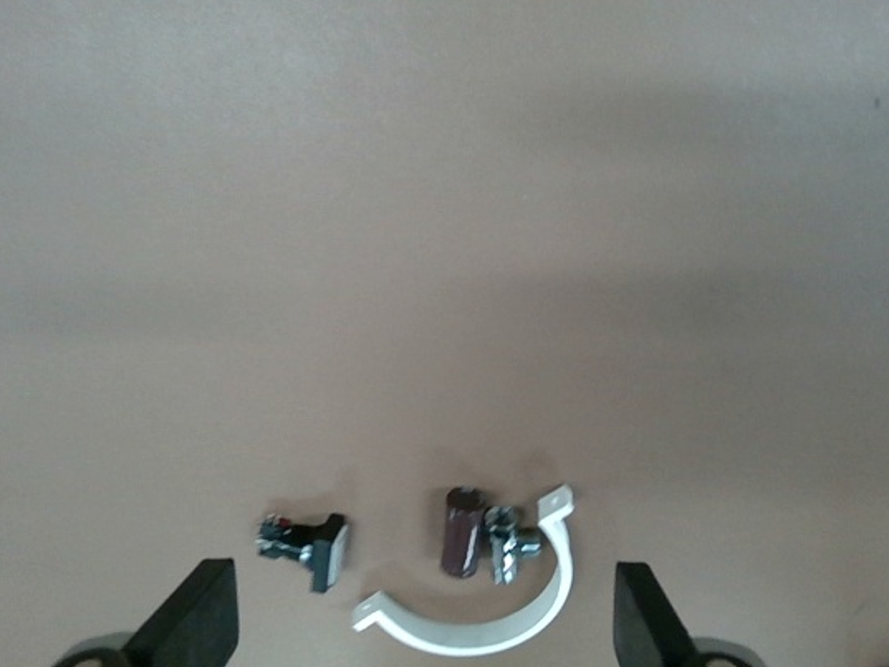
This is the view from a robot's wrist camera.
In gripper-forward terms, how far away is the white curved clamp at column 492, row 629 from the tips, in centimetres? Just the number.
33.1
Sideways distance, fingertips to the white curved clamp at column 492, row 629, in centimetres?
right: 3.1
